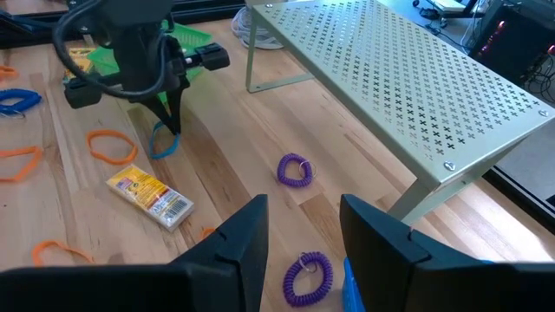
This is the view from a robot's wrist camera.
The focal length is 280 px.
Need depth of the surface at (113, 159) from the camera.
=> The camera sees the surface at (113, 159) at a depth of 34.4 cm.
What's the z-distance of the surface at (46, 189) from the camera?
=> Measured from the camera, the surface at (46, 189) is 30.7 cm away.
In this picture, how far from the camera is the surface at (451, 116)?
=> Measured from the camera, the surface at (451, 116) is 26.9 cm away.
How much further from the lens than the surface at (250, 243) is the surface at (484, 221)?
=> The camera's distance to the surface at (484, 221) is greater than its distance to the surface at (250, 243) by 29.7 cm.
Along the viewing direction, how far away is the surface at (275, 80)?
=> The depth of the surface at (275, 80) is 50.0 cm.
